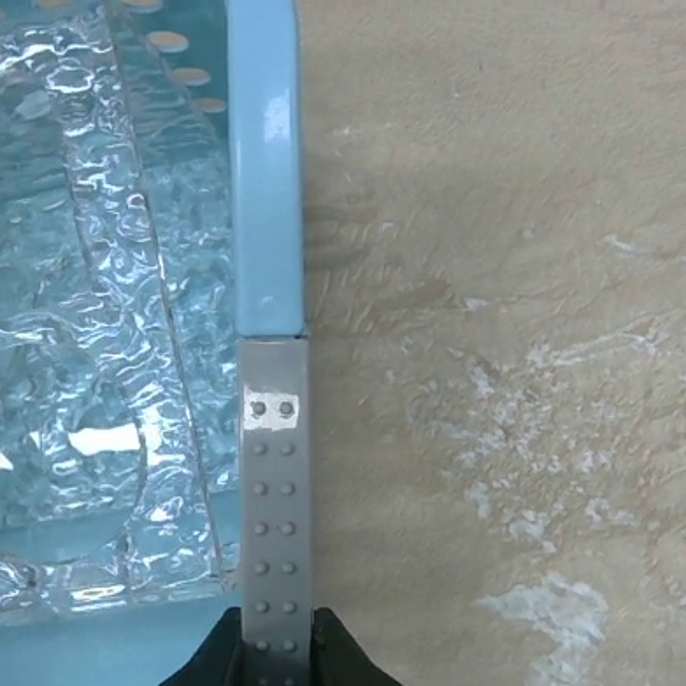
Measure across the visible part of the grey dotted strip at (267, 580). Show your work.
True span ≈ 1.1 cm
Endpoints: (241, 581), (311, 580)
Apparent span = √((311 - 241)² + (581 - 580)²) = 70 px
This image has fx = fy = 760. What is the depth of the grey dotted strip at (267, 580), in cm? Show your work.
Depth = focal length · true span / apparent span = 760 · 1.1 / 70 = 11.9 cm
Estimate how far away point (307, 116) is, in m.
0.20
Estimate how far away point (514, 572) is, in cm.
20.0
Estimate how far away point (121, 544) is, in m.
0.13
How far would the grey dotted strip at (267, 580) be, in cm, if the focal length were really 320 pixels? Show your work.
Depth = focal length · true span / apparent span = 320 · 1.1 / 70 = 5.0 cm
